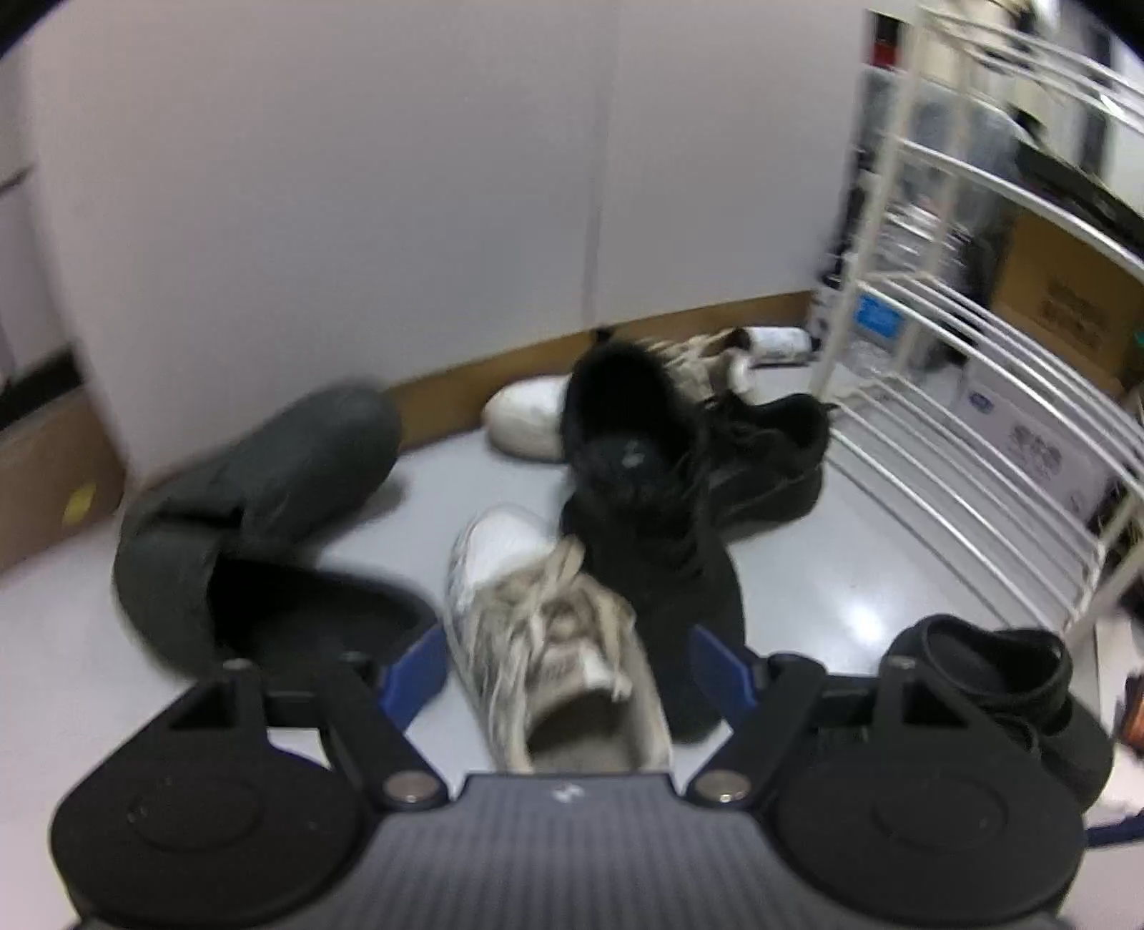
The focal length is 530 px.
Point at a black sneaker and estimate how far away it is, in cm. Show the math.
Location: (633, 437)
Endpoints: (586, 556), (712, 527)
Apparent size = √((712 − 586)² + (556 − 527)²) = 129 px
Real size ≈ 9.0 cm
Distance = focal length × real size ÷ apparent size = 530 × 9.0 ÷ 129 = 37.0 cm
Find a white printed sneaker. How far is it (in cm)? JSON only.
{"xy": [550, 660], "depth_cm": 29.0}
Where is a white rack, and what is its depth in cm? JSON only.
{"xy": [931, 447], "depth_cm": 61.3}
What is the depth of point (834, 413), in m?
0.664
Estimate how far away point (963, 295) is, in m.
0.680
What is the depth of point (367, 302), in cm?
41.3
